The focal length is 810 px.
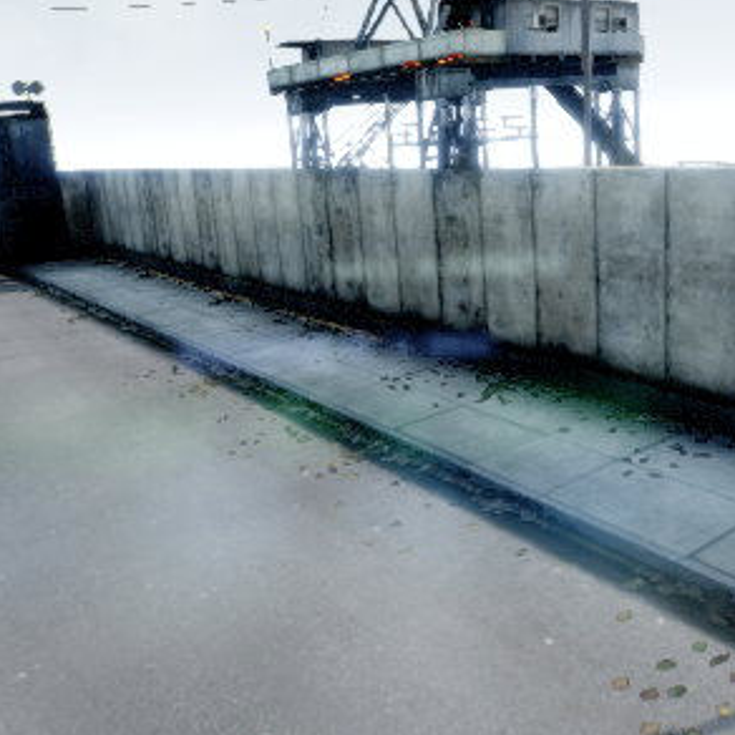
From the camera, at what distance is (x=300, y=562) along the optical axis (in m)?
8.74

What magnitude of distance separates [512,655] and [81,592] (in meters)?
4.43

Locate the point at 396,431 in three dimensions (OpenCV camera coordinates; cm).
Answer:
(43, 87, 1153)

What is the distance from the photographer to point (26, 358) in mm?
18144

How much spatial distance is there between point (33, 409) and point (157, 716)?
30.2ft

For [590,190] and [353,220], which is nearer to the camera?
[590,190]

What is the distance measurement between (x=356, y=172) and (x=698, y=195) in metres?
7.77

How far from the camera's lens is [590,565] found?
8.18 metres

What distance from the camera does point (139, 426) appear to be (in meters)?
13.2

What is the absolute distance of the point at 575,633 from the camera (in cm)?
718

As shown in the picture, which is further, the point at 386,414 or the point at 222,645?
the point at 386,414

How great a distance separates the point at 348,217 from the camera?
54.5 feet

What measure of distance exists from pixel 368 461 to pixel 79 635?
4.40 meters

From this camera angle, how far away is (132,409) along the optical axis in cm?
1414

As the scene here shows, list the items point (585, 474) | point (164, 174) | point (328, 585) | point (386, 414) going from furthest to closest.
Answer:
point (164, 174)
point (386, 414)
point (585, 474)
point (328, 585)

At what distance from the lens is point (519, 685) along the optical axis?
661 centimetres

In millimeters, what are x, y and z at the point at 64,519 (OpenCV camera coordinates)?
(-3703, 1820, 10233)

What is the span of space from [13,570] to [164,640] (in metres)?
2.51

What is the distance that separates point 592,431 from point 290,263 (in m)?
10.1

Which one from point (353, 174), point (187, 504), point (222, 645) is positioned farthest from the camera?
point (353, 174)

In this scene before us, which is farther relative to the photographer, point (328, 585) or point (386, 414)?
point (386, 414)

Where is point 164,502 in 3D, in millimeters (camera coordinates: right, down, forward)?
(-2538, 1652, 10456)

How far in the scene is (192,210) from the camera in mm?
23419
